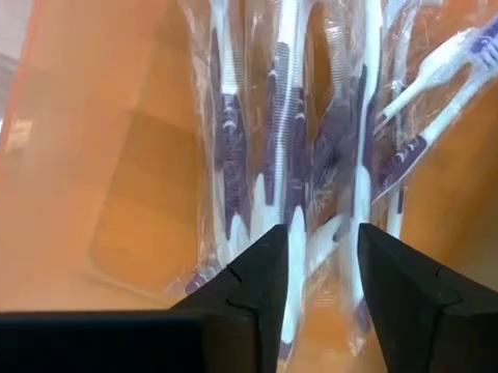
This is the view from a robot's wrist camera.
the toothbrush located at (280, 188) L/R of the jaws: Left.
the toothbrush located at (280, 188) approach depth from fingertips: 2 centimetres.
